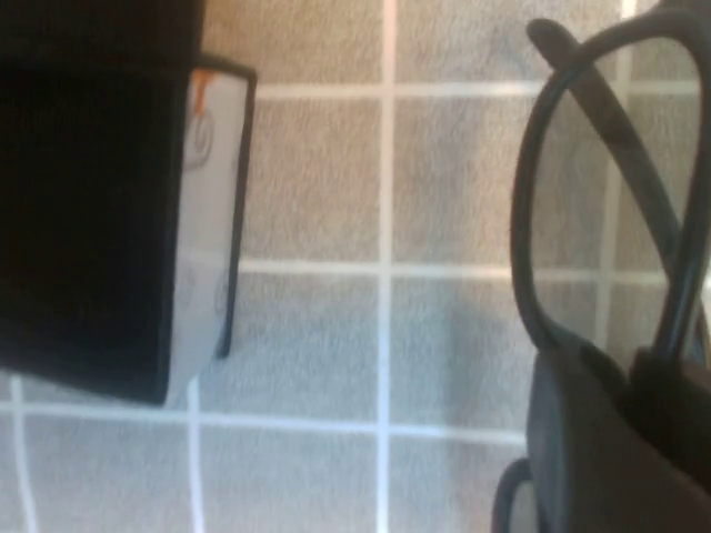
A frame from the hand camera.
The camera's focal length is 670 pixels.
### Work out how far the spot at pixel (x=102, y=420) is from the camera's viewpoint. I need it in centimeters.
17.6 centimeters.

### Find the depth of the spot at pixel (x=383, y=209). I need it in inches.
6.1 inches.

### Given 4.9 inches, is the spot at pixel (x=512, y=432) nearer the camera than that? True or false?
False.

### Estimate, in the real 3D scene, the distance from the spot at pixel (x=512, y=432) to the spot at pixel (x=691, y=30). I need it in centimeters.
9.5 centimeters.

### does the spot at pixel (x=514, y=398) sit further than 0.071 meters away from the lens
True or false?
True.

